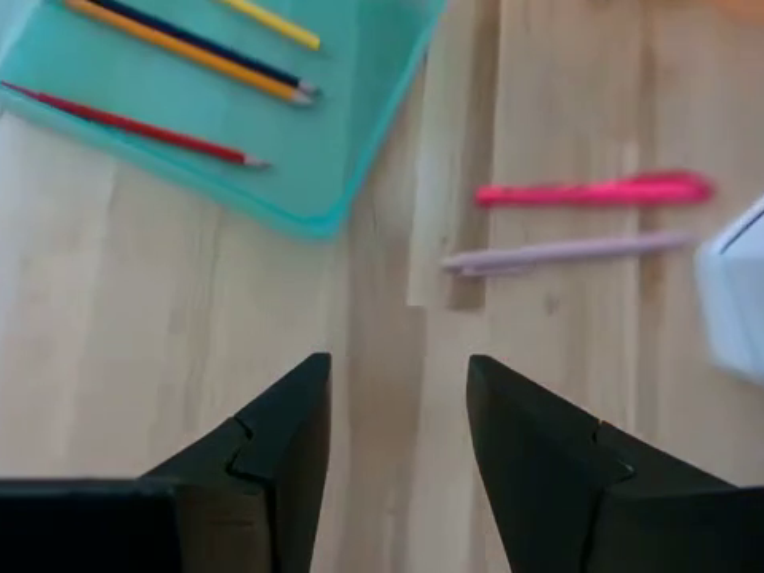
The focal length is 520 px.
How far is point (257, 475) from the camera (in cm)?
6.0
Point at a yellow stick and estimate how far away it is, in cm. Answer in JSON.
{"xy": [306, 37], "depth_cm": 31.8}
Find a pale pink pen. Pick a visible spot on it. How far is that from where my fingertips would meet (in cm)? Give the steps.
Where the fingertips would meet: at (409, 380), depth ≈ 11.0 cm
Pale pink pen: at (483, 263), depth ≈ 30.0 cm
Ahead = object depth - fingertip depth = 30.0 - 11.0 = 19.0 cm
Right of the fingertips ≈ 6.0 cm
Down from the fingertips ≈ -3.5 cm
Distance = √(ahead² + right² + down²) = √(19.0² + 6.0² + (-3.5)²) = 20.2 cm
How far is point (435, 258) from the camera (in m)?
0.30
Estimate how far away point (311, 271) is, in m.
0.30
